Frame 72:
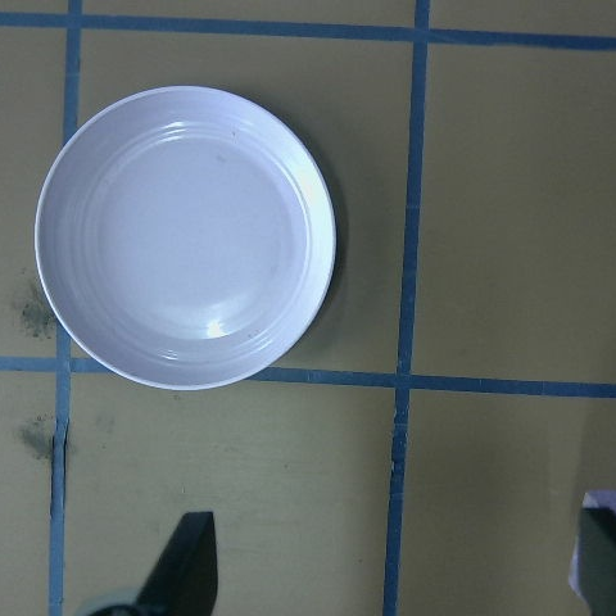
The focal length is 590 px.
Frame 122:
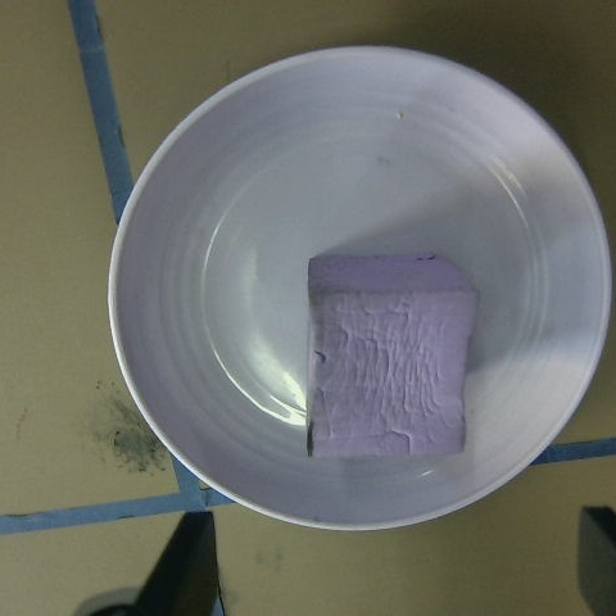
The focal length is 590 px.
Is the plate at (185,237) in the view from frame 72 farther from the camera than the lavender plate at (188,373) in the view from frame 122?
yep
